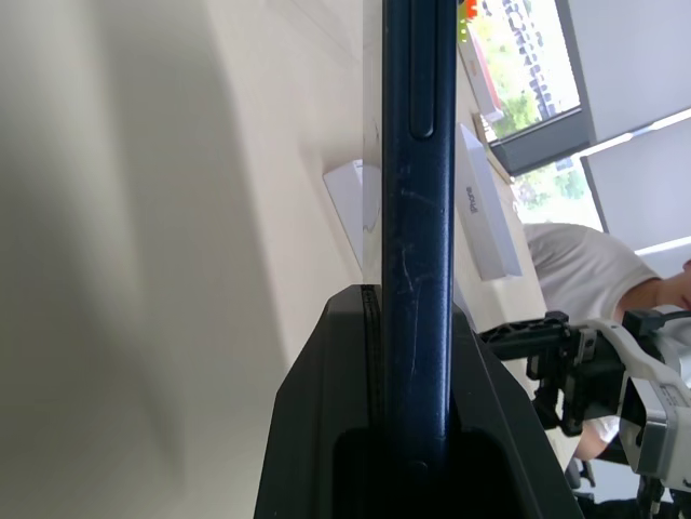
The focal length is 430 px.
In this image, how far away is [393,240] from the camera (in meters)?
0.059

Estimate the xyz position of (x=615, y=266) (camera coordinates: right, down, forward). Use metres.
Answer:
(0.581, 0.005, 0.900)

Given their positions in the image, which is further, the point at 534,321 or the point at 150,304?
the point at 534,321

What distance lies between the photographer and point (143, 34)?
5.50 inches

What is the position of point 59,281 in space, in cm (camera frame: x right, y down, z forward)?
(-6.6, 0.4, 9.7)

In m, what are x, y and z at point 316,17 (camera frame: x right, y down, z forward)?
(-0.018, -0.154, 0.262)

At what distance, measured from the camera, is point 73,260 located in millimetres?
102

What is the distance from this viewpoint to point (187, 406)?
11.5 cm

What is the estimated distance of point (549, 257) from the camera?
0.917m

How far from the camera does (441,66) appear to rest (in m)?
0.058

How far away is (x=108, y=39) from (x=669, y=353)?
1.133 feet

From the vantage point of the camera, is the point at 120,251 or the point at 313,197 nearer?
the point at 120,251

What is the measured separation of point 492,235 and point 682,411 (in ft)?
0.799

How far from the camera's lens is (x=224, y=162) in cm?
15.5

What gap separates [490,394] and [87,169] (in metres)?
0.111

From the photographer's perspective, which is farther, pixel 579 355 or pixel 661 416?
pixel 579 355

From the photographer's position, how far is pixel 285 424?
0.207 feet

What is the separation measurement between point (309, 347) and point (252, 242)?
0.089m

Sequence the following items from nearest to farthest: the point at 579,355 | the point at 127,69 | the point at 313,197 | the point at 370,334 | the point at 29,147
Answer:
the point at 370,334, the point at 29,147, the point at 127,69, the point at 313,197, the point at 579,355

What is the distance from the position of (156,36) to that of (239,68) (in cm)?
4.0

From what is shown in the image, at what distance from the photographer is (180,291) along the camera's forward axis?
12.4 cm

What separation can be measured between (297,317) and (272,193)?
0.052 metres

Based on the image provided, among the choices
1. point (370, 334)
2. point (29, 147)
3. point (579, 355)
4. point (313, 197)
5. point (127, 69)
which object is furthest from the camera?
point (579, 355)
